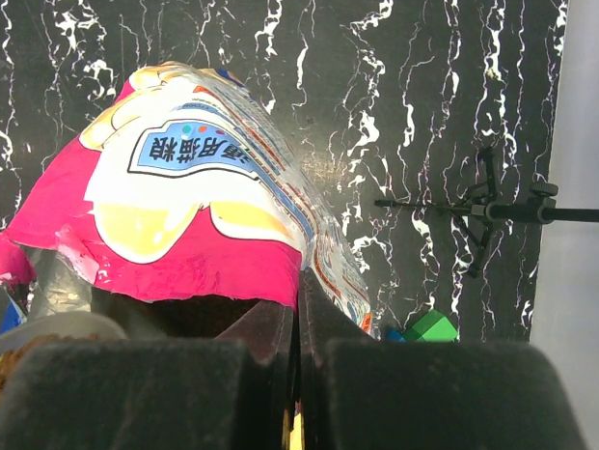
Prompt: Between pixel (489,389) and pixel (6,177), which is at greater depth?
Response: pixel (6,177)

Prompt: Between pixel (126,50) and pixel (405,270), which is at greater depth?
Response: pixel (405,270)

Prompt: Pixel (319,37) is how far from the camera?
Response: 0.450 metres

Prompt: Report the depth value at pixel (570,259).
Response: 0.492 metres

